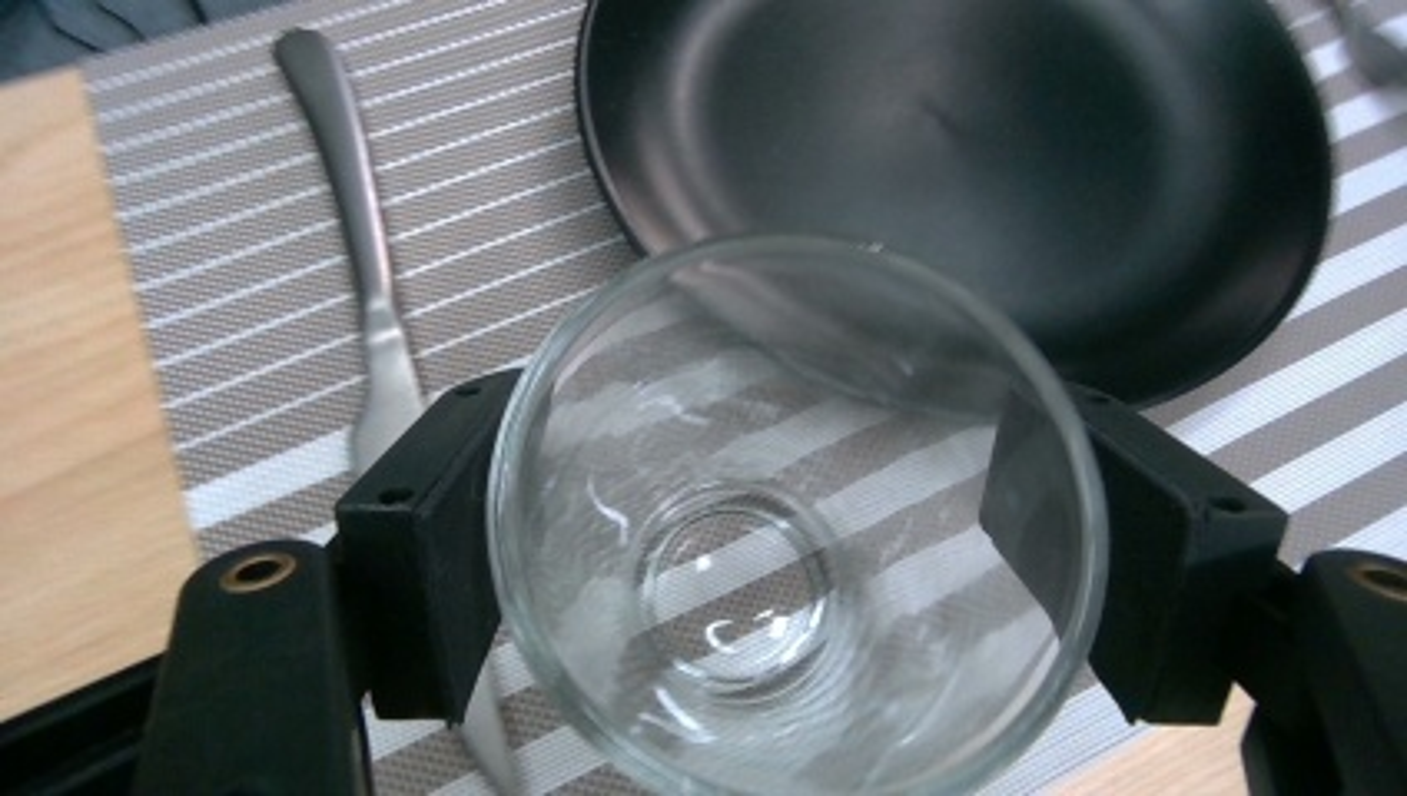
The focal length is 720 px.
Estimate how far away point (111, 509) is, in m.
0.18
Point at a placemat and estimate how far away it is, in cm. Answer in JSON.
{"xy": [200, 200], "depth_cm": 20.7}
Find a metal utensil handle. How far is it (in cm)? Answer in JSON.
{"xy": [356, 213], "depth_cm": 20.2}
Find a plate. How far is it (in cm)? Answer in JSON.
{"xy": [963, 150], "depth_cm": 21.4}
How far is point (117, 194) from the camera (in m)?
0.21
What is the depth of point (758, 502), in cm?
17.5
